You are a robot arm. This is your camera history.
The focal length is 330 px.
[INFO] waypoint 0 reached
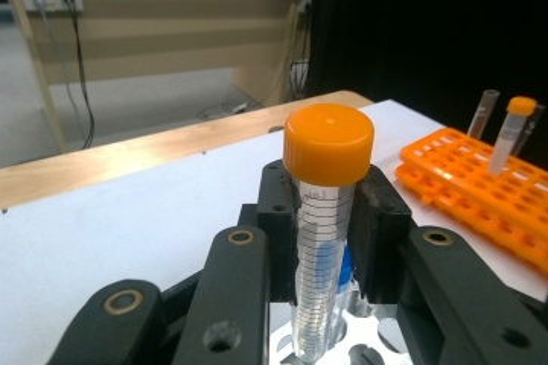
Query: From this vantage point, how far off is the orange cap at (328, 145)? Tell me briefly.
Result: That's 3.1 in.
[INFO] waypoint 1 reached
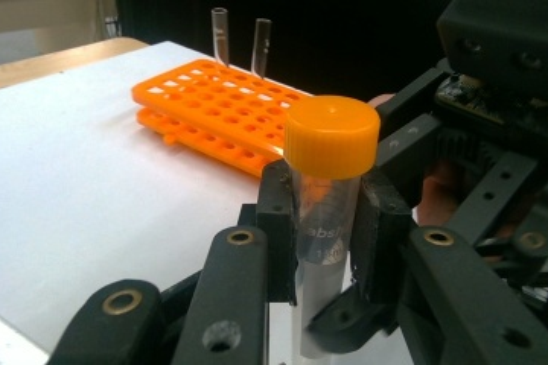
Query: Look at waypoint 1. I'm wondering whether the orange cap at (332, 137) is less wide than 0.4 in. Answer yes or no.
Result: no
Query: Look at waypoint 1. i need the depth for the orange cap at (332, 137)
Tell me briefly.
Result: About 3.0 in.
